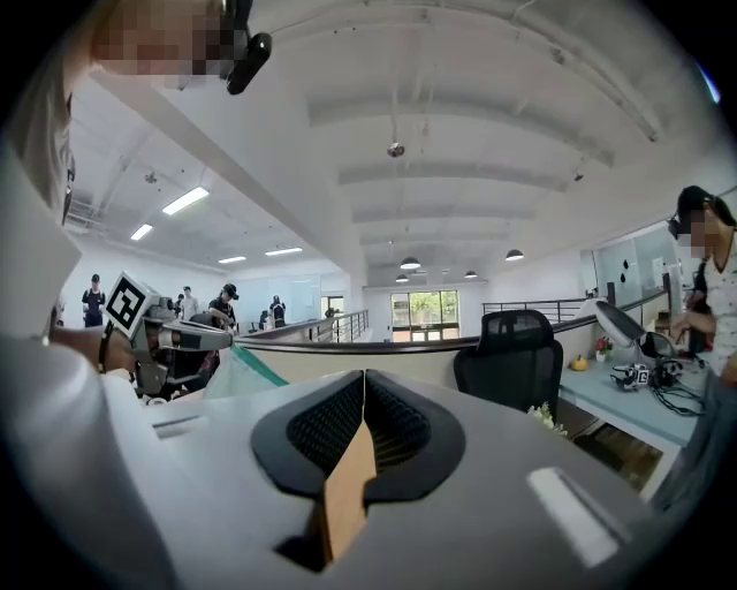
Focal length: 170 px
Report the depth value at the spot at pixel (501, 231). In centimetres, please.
Around 507 centimetres.
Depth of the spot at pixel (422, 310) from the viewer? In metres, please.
Around 6.77 metres.
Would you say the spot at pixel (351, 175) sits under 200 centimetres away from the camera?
No.
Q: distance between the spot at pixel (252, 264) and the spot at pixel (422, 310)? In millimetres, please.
Around 6729 millimetres.
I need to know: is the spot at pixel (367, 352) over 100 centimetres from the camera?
No.
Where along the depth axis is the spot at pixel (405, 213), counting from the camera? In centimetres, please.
Around 449 centimetres.
